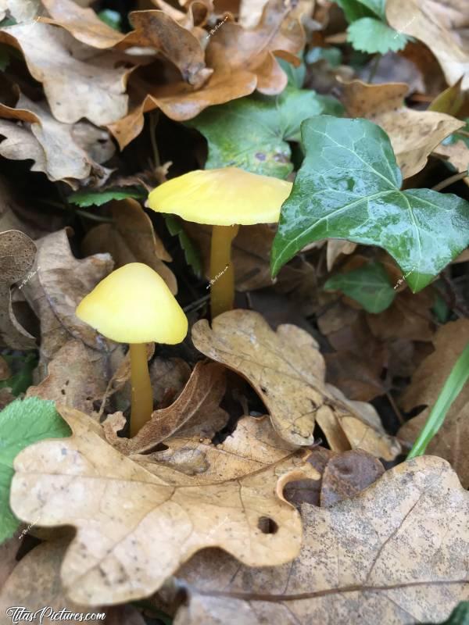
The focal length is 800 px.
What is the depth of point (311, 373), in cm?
28.0
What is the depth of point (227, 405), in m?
0.263
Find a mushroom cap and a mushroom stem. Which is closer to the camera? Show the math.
Mushroom cap: pixel (222, 197), depth ≈ 24.0 cm
Mushroom stem: pixel (222, 269), depth ≈ 27.4 cm
Compare the depths: 24.0 < 27.4
Closer to the camera: mushroom cap
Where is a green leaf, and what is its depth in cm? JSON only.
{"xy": [259, 129], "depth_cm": 30.3}
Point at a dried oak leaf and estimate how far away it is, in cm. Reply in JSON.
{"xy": [147, 512], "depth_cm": 20.6}
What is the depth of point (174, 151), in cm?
31.4
